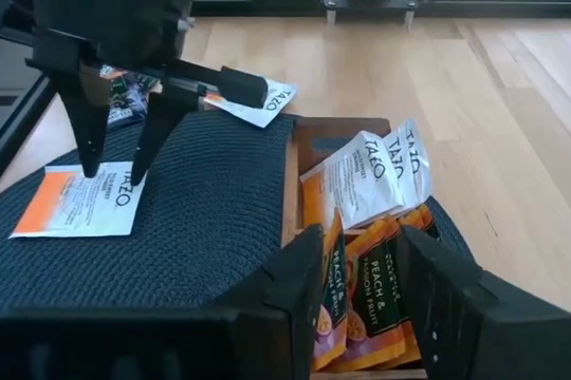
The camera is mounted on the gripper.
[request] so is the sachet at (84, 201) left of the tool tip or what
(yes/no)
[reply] yes
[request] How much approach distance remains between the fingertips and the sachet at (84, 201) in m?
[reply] about 0.148m
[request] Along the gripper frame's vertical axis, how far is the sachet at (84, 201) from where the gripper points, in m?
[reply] down by 0.044m
